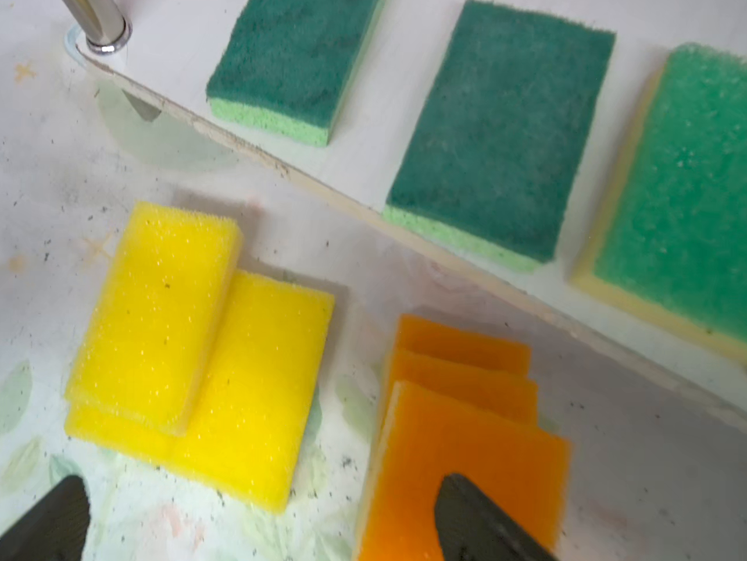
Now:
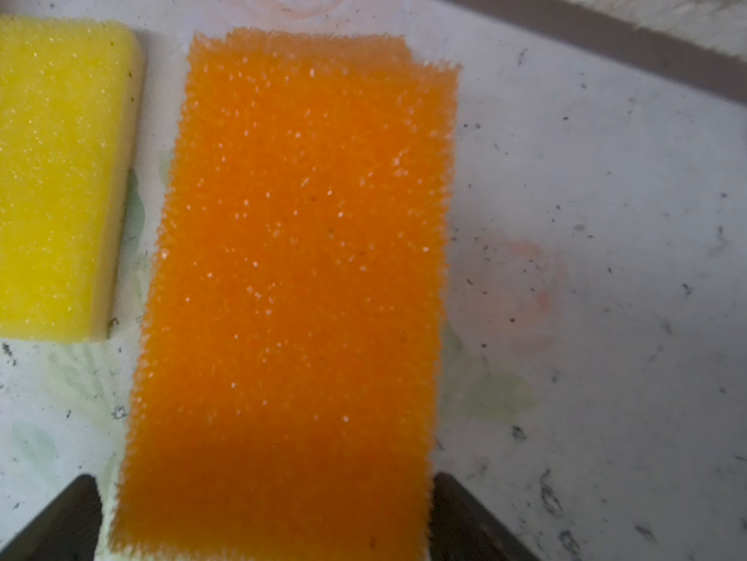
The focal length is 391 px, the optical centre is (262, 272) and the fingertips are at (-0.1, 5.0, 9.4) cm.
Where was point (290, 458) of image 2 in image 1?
out of view
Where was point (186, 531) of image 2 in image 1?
out of view
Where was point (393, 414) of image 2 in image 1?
out of view
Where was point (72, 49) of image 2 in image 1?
[298, 308]
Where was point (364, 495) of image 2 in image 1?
out of view
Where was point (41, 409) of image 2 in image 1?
[236, 543]
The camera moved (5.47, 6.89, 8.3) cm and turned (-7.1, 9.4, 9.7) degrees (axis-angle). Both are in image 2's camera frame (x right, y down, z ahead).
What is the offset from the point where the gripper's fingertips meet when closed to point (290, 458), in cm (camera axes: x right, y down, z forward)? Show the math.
In image 1: out of view, so can't triangulate
Estimated depth: about 8.3 cm
Right of the camera: about 0.6 cm
Down from the camera: about 3.7 cm
Offset = (right, down, depth) - fingertips = (0.6, 3.7, 8.3) - (-0.1, 5.0, 9.4) = (0.7, -1.3, -1.1) cm
If I closed now, would that point be between the fingertips? maybe
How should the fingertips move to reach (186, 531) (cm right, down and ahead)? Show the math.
In image 1: out of view, so can't triangulate
Estimated depth: about 8.3 cm
Right of the camera: about -1.6 cm
Down from the camera: about 5.1 cm
Offset = (right, down, depth) - fingertips = (-1.6, 5.1, 8.3) - (-0.1, 5.0, 9.4) = (-1.5, 0.1, -1.1) cm
If I closed now, would that point be between the fingertips? yes
